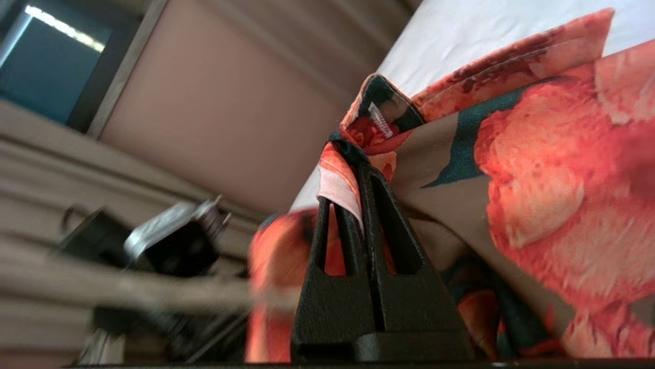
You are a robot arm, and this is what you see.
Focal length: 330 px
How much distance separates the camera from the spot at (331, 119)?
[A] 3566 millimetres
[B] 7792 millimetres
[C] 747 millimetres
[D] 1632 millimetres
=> D
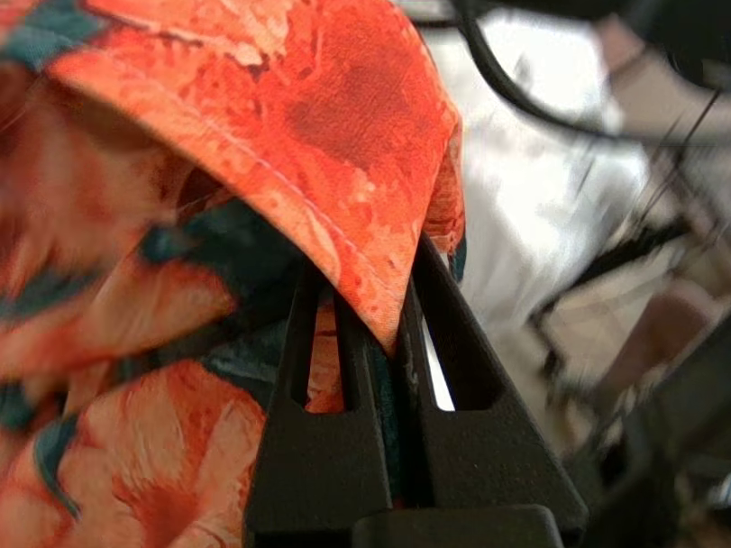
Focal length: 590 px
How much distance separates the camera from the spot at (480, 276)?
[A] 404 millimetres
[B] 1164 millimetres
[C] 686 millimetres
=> B
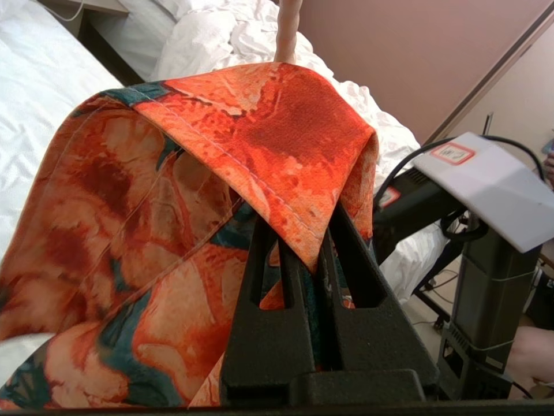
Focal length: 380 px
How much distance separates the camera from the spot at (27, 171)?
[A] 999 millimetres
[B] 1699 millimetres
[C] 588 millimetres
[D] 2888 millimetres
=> C
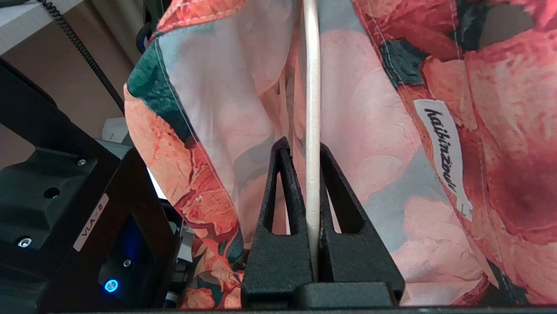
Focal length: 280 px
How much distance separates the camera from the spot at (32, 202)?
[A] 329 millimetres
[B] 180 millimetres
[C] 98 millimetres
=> B
